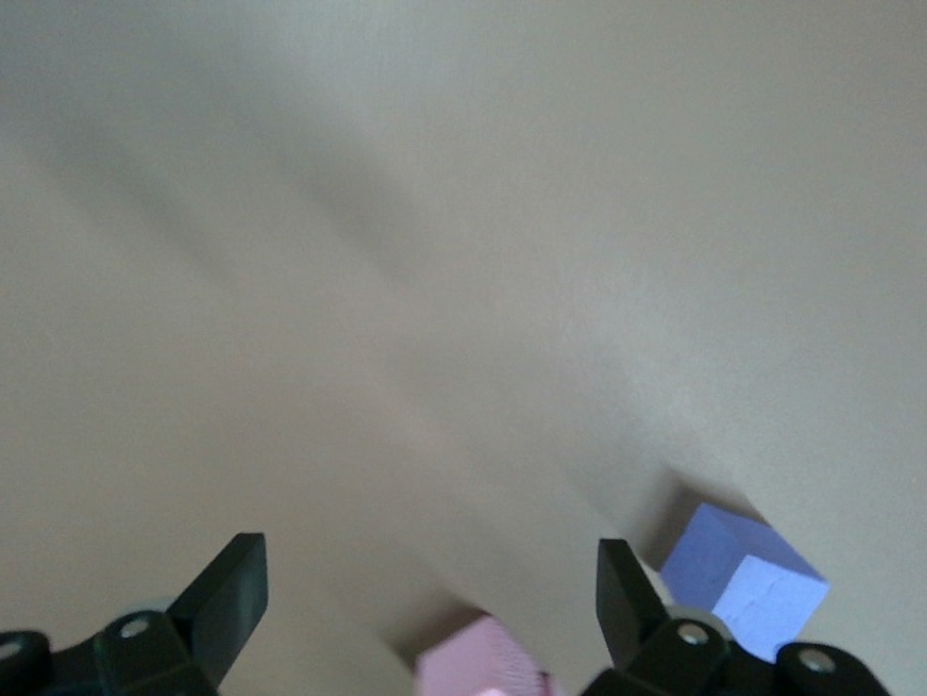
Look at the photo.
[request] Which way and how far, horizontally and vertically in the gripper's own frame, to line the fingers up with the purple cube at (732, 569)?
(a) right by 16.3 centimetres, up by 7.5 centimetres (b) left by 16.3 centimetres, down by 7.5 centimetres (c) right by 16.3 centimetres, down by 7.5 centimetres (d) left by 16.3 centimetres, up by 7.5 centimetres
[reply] c
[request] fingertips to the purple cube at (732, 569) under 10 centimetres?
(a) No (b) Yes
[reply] a
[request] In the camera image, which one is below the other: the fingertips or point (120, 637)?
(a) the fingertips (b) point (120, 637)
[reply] b
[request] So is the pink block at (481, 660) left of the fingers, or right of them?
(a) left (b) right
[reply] b
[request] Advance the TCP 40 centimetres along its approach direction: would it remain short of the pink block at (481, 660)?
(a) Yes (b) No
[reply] b
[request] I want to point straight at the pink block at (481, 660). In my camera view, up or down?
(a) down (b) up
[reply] a
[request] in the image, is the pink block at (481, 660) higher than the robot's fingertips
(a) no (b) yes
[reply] a
